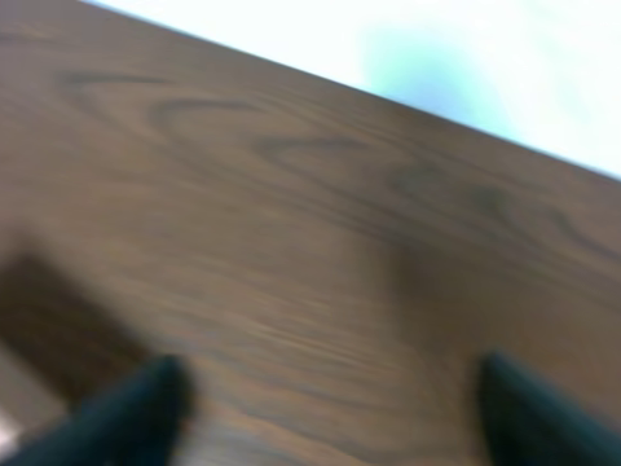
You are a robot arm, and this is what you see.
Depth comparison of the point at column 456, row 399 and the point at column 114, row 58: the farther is the point at column 114, row 58.
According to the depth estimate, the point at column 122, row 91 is 413 millimeters from the camera.
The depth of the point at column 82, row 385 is 315 millimeters.
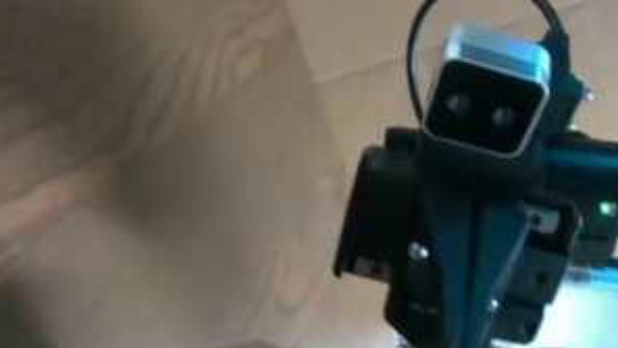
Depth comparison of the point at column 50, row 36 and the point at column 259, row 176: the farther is the point at column 259, row 176.
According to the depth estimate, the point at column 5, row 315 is 347 millimeters from the camera.
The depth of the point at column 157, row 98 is 551 millimeters.
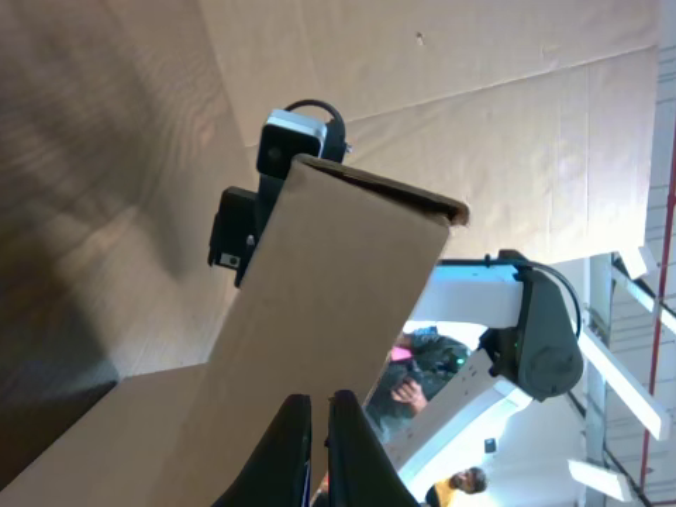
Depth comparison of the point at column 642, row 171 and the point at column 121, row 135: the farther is the point at column 642, row 171.
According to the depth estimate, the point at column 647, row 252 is 3231 millimeters from the camera.
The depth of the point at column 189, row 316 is 464 millimeters.
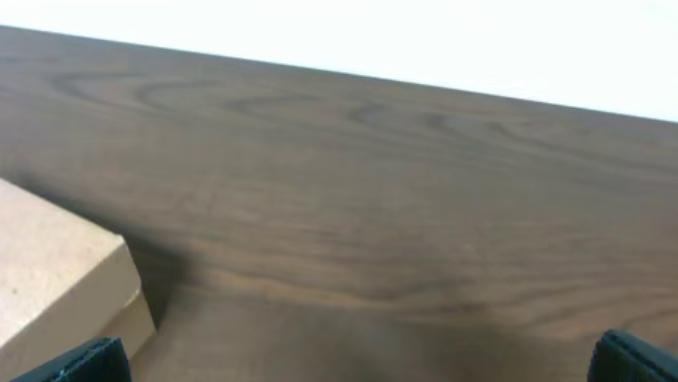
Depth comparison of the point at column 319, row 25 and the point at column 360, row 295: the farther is the point at column 319, row 25.
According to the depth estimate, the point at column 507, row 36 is 558 millimeters from the camera.
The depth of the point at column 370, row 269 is 390 millimeters.
